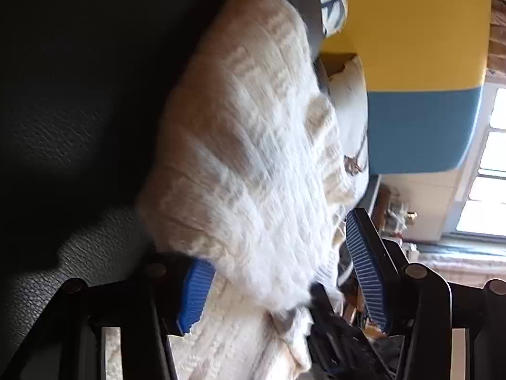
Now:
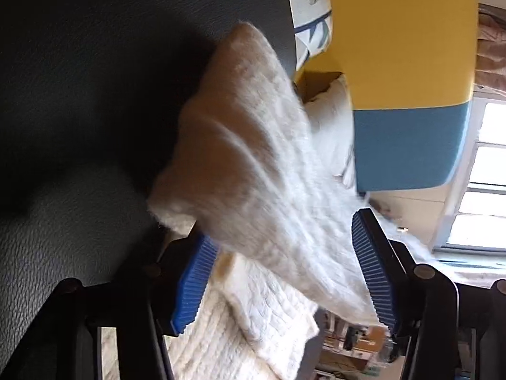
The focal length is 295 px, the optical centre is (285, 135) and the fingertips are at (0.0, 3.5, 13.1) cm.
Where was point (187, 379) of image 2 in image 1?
[217, 364]
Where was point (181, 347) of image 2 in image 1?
[213, 330]
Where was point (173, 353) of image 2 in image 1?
[204, 339]
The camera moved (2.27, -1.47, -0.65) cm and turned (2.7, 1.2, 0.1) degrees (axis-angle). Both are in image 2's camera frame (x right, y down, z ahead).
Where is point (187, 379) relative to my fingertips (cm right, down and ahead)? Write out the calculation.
Same point in image 1: (217, 364)
Lens distortion: too large to triangulate
Depth: about 16.2 cm
Right of the camera: about -7.6 cm
Down from the camera: about 19.2 cm
Offset = (right, down, depth) - fingertips = (-7.6, 19.2, 16.2) - (0.0, 3.5, 13.1) = (-7.6, 15.7, 3.1) cm
Between the fingers? no
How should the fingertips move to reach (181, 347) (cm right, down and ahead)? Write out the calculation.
Same point in image 1: (213, 330)
Lens distortion: too large to triangulate
Depth: about 16.2 cm
Right of the camera: about -7.4 cm
Down from the camera: about 15.2 cm
Offset = (right, down, depth) - fingertips = (-7.4, 15.2, 16.2) - (0.0, 3.5, 13.1) = (-7.4, 11.7, 3.1) cm
Between the fingers? no
